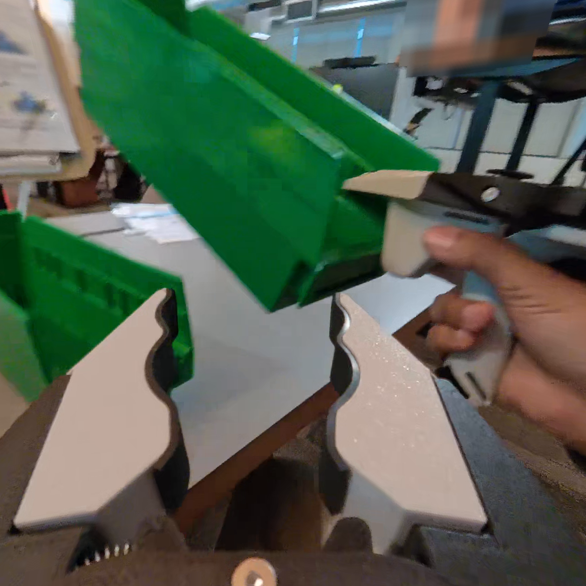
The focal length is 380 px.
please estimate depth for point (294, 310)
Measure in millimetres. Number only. 469
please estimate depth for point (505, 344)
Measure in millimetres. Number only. 211
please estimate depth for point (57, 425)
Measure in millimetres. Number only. 71
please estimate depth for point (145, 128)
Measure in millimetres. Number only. 258
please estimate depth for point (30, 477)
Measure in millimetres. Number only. 60
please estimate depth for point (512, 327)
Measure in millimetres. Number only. 204
